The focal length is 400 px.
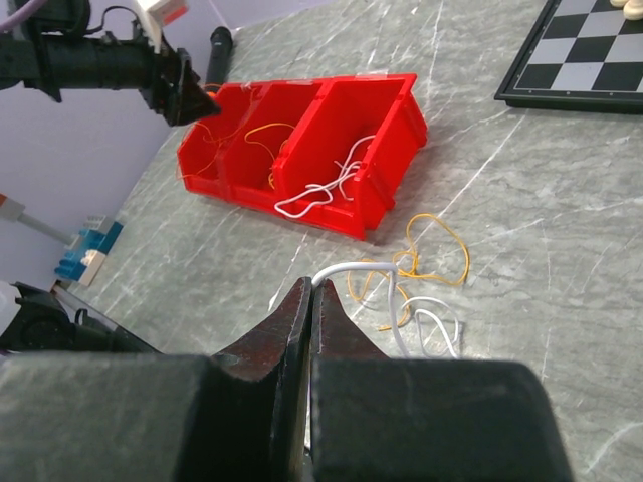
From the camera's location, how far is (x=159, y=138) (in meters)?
0.876

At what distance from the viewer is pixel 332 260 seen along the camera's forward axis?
453 millimetres

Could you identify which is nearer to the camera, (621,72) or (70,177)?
(621,72)

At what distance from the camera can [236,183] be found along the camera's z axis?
0.553m

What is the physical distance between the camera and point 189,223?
0.643 metres

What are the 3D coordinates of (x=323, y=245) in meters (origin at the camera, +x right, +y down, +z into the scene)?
(-0.008, 0.007, 0.471)

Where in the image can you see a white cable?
(392, 286)

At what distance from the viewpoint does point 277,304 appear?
46.2cm

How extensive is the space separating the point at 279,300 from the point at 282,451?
40.3 cm

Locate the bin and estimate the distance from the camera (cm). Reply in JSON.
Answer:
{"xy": [392, 121], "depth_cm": 40.2}

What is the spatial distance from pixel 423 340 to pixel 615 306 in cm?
15.0

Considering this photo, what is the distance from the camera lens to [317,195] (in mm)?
481

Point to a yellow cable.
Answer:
(466,258)

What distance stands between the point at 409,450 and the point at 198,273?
0.573 metres

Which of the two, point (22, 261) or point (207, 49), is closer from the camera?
point (22, 261)

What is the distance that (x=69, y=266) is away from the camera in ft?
2.321

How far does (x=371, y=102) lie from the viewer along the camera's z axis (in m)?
0.479

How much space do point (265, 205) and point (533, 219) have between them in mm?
303

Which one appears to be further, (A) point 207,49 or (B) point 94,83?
(A) point 207,49

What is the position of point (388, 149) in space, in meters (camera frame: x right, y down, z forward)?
(0.062, -0.095, 0.414)
